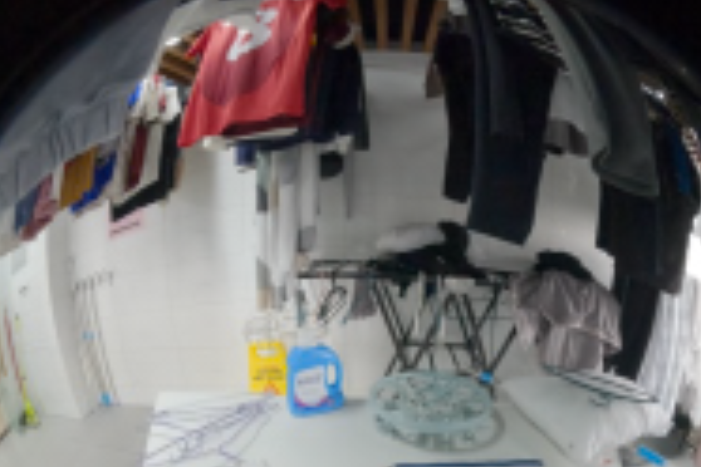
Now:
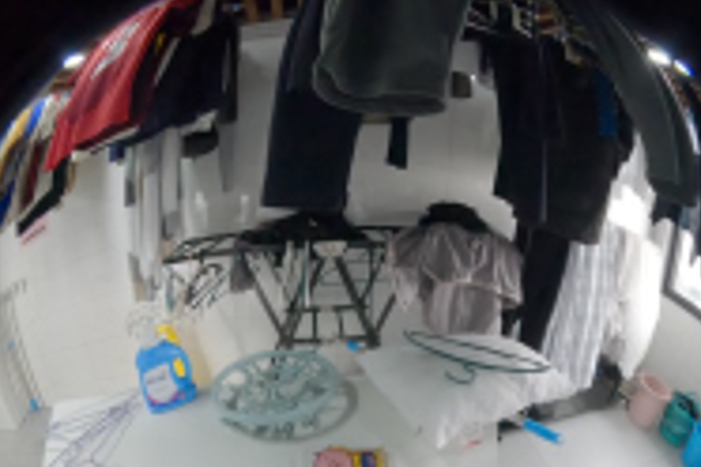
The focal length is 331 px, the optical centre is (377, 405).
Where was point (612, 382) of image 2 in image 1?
[682, 431]
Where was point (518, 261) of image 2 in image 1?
[617, 310]
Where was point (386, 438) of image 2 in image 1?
[540, 454]
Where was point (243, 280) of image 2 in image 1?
[366, 306]
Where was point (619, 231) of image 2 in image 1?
[693, 281]
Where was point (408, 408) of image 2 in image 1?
[560, 427]
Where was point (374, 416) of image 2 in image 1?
[521, 436]
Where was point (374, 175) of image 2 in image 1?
hidden
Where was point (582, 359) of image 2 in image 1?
[662, 406]
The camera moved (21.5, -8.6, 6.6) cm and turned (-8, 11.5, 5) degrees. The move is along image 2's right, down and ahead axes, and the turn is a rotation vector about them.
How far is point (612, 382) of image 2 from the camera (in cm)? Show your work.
In image 1: (682, 431)
Lens distortion: too large to triangulate
Estimated depth ≈ 235.2 cm
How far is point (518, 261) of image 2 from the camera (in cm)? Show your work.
In image 1: (617, 310)
Lens distortion: too large to triangulate
Estimated depth ≈ 127.5 cm
